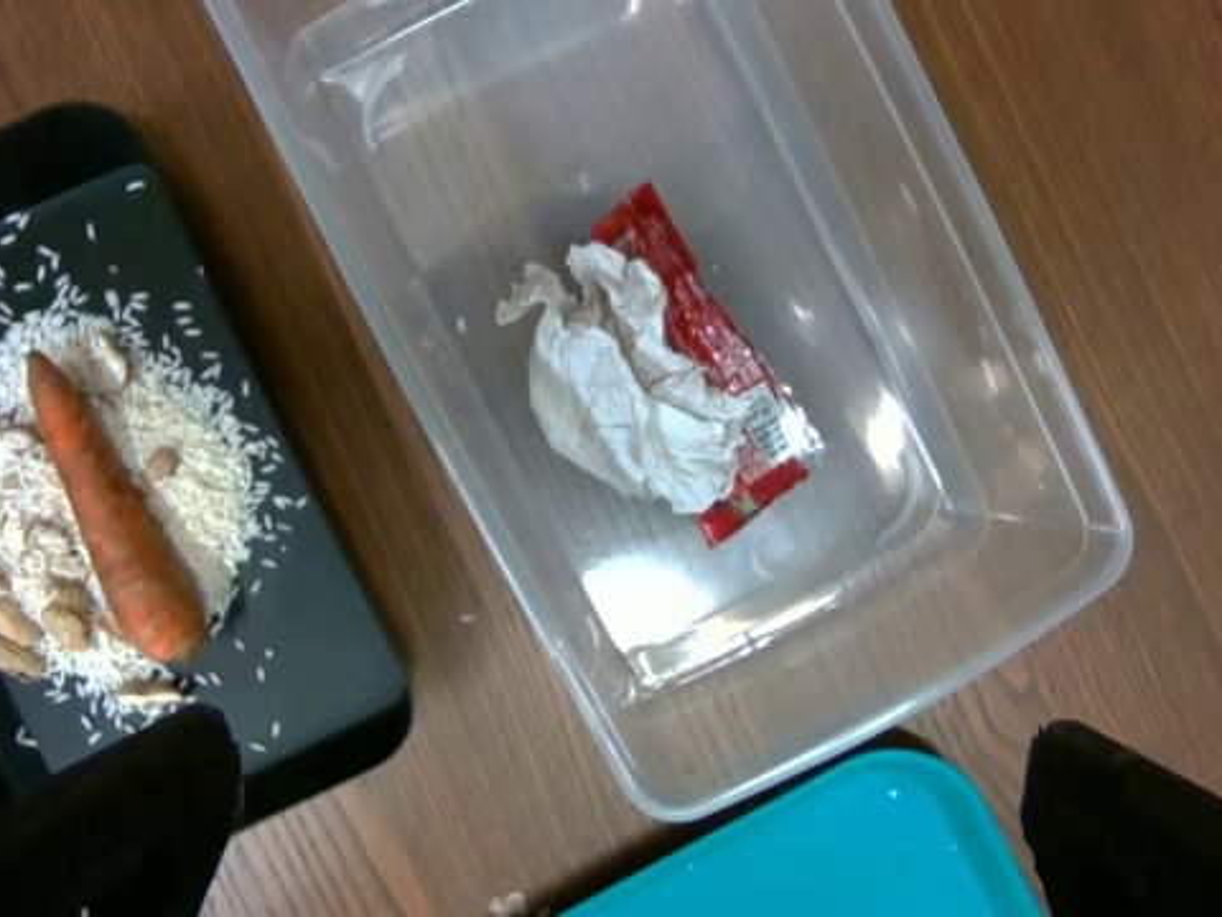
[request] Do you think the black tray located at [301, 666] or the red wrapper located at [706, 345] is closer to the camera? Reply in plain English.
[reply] Of the black tray located at [301, 666] and the red wrapper located at [706, 345], the one in front from the camera's view is the red wrapper.
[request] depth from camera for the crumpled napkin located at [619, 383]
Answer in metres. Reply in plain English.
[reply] Along the camera's viewing axis, the crumpled napkin located at [619, 383] is 0.292m out.
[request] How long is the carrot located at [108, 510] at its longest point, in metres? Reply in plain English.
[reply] Based on the photo, the length of the carrot located at [108, 510] is estimated at 0.125m.
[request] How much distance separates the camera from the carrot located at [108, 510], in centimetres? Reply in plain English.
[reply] The depth of the carrot located at [108, 510] is 31.3cm.
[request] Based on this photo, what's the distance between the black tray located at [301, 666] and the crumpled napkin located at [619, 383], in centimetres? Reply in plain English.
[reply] The 3D distance between the black tray located at [301, 666] and the crumpled napkin located at [619, 383] comes to 18.5cm.
